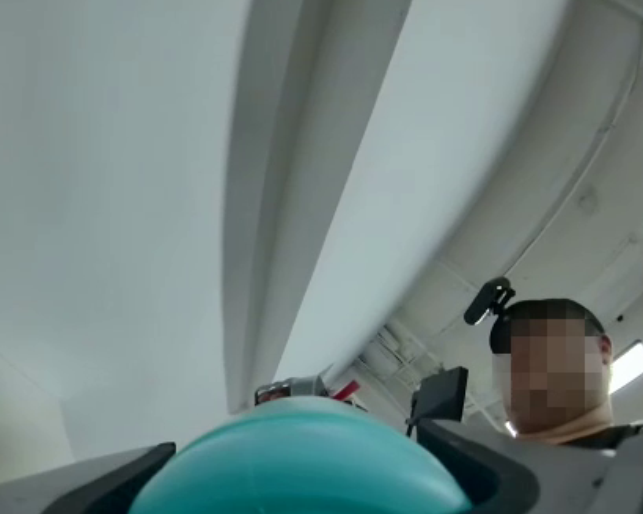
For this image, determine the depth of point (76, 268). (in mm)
295 millimetres
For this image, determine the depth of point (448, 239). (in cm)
175.6 centimetres
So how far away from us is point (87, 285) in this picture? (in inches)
12.7 inches
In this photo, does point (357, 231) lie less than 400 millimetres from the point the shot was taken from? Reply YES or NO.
NO
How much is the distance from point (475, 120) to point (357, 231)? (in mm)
589 millimetres
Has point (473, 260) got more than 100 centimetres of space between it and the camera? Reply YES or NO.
YES
